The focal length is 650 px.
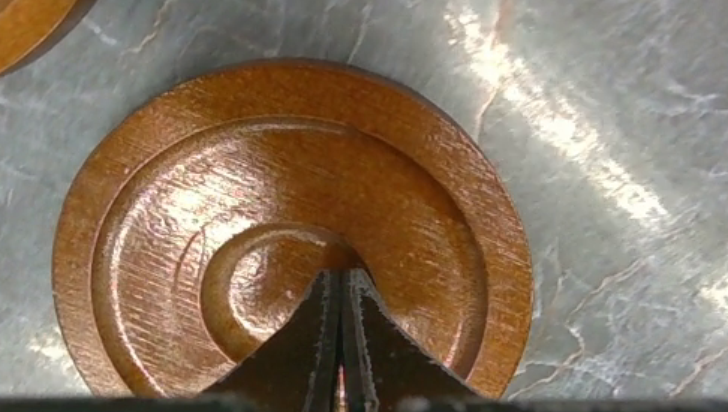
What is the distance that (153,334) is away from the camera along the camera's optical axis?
0.151 metres

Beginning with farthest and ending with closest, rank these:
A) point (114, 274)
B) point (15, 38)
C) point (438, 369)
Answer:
point (114, 274)
point (15, 38)
point (438, 369)

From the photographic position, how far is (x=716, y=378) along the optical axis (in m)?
0.167

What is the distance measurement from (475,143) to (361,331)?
0.060 m

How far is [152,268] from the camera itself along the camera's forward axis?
0.146 metres

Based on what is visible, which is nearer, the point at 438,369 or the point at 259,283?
the point at 438,369

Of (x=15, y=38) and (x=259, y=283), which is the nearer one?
(x=15, y=38)

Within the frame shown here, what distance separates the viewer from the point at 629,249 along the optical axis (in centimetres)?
15.5

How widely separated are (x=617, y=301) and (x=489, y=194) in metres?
0.049

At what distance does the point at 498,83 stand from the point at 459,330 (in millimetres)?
56

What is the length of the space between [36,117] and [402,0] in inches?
3.34

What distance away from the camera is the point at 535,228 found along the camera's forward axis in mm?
153

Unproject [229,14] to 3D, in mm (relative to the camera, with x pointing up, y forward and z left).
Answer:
(40, 136, 28)

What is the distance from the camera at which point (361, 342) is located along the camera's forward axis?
3.89 inches

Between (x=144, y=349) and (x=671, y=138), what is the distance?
131 millimetres

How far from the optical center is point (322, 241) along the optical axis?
0.471 feet

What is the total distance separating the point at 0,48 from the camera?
0.127 metres

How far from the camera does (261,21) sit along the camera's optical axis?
13.6cm

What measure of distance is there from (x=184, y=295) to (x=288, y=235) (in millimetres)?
29

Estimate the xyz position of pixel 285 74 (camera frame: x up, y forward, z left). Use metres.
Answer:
(0.027, 0.134, 0.016)

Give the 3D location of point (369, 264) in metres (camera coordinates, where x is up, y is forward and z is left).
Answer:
(-0.013, 0.144, -0.001)

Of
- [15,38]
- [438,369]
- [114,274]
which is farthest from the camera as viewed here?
[114,274]

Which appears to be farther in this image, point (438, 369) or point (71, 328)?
point (71, 328)
